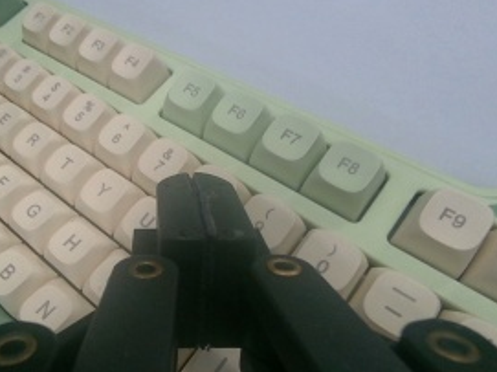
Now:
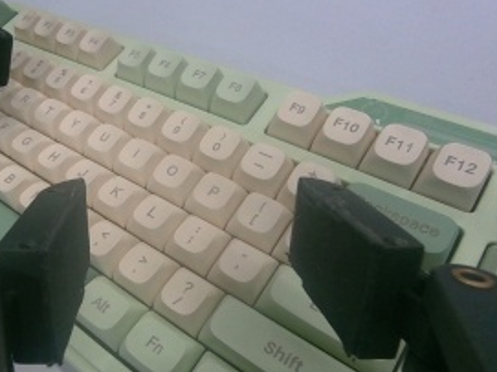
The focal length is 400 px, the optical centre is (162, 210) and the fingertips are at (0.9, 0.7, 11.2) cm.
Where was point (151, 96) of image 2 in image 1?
[213, 156]
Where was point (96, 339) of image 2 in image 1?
out of view
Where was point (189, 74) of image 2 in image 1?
[276, 134]
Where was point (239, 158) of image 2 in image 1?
[363, 293]
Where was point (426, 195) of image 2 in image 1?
out of view
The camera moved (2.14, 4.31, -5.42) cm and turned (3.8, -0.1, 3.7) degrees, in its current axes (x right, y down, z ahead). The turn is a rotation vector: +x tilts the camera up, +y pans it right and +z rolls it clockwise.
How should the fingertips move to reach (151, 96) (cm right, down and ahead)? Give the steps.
Same point in image 1: (213, 156)
Lens distortion: small
Without the rotation = (213, 156) rotated by (-3.8, 0.1, -3.7) degrees = (211, 180)
Parallax in y = 180 - 96 = 84 px
Pixels from centre = 180 - 210 = -30 px
Depth = (focal length × move down - pixels from centre × move ahead) / parallax = (400 × 4.31 - (-30) × (-5.42)) / 84 = (1724 - 162.6) / 84 = 1561.4 / 84 = 18.6 cm
Right of the camera = (x - centre x) × depth / focal length = (151 - 162) × 18.6 / 400 = -0.5 cm
Down from the camera = (y - centre y) × depth / focal length = (96 - 210) × 18.6 / 400 = -5.3 cm
From the fingertips = (right, down, depth) - fingertips = (-0.5, -5.3, 18.6) - (0.9, 0.7, 11.2) = (-1.4, -6.0, 7.4) cm
Between the fingers? no
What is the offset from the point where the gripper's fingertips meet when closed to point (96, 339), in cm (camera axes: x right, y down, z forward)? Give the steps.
Same point in image 1: out of view, so can't triangulate
Estimated depth ≈ 13.4 cm
Right of the camera = (x - centre x) × depth / focal length = (96 - 162) × 13.4 / 400 = -2.2 cm
Down from the camera = (y - centre y) × depth / focal length = (339 - 210) × 13.4 / 400 = 4.3 cm
From the fingertips = (right, down, depth) - fingertips = (-2.2, 4.3, 13.4) - (0.9, 0.7, 11.2) = (-3.1, 3.6, 2.2) cm
Between the fingers? no
